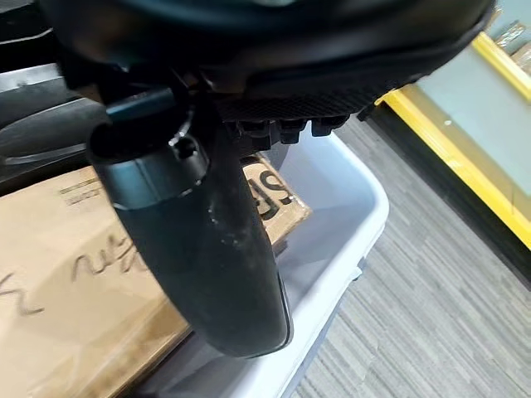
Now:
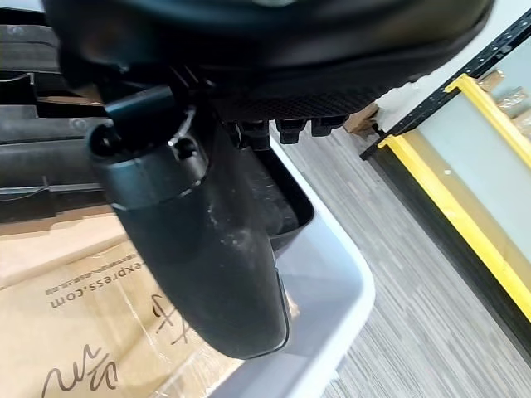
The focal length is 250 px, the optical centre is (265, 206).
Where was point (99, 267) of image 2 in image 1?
hidden
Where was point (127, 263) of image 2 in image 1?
hidden
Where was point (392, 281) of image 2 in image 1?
[401, 235]
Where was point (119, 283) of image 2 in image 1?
hidden
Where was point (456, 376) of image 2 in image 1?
[471, 319]
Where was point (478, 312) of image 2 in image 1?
[488, 258]
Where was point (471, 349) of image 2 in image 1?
[484, 293]
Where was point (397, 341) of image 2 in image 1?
[410, 290]
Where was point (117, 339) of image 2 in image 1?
hidden
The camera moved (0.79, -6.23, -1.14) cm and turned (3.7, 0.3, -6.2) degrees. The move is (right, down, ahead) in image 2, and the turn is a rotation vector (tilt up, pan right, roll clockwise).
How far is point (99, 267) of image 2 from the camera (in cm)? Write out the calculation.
Same point in image 1: hidden, so can't triangulate
Depth ~ 21.3 cm
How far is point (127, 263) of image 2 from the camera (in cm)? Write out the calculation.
Same point in image 1: hidden, so can't triangulate
Depth ~ 22.4 cm
